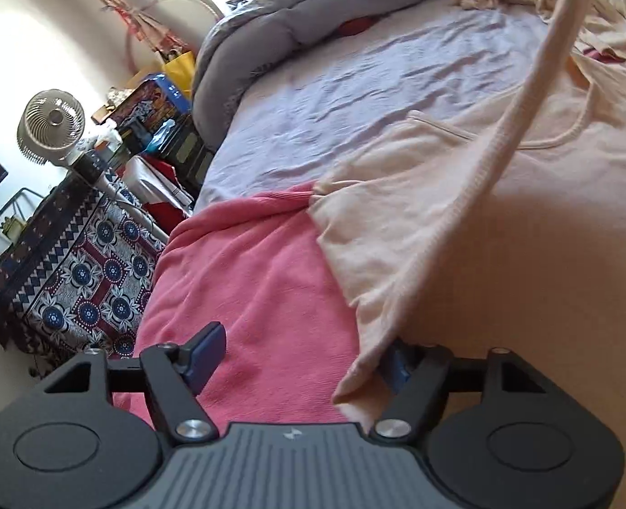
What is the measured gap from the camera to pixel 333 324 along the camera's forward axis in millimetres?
187

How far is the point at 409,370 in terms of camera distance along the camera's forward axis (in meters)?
0.091

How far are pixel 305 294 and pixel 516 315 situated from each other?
12.5 centimetres

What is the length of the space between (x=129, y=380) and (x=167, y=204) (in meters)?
1.455

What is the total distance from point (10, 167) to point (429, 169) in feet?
5.021

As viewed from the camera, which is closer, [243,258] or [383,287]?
[383,287]

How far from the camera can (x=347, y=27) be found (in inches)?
25.39

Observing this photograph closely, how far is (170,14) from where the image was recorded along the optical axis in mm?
1658

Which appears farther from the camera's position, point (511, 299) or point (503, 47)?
point (503, 47)

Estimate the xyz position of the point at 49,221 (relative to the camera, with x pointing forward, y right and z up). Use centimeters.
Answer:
(89.2, -88.5, 11.0)

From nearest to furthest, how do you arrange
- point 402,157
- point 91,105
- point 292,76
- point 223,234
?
point 402,157, point 223,234, point 292,76, point 91,105

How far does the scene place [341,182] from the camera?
248 mm

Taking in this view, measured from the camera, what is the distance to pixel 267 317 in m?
0.211

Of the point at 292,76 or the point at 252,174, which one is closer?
the point at 252,174

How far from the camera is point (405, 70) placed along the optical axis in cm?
38.8

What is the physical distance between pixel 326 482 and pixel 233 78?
82.3 cm

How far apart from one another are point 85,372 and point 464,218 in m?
0.134

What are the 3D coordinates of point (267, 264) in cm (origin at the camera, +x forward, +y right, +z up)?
(24.9, -3.3, -0.7)

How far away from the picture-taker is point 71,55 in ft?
4.543

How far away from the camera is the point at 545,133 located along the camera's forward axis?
0.190 meters

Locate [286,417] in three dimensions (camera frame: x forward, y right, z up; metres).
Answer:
(0.158, -0.013, -0.082)

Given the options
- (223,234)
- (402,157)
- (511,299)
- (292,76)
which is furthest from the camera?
(292,76)

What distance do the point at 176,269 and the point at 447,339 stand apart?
0.837 feet
